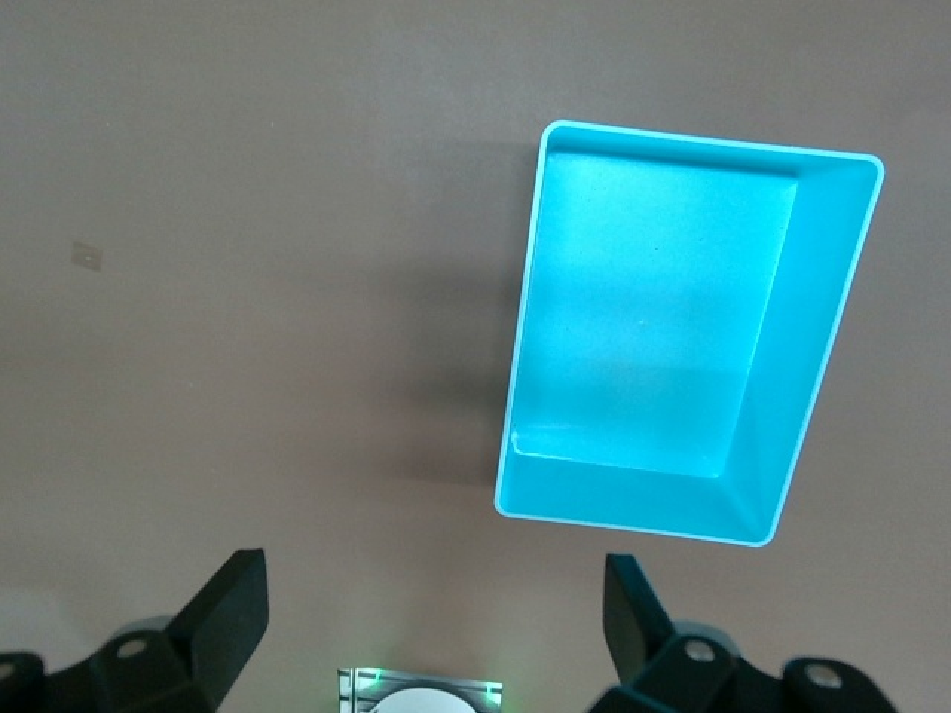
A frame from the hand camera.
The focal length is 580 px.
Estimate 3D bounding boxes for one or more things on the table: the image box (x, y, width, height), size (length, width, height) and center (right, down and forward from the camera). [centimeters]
1. blue plastic bin: [496, 122, 388, 423]; [32.3, 23.8, 9.1]; [15.7, -1.6, 49.7] cm

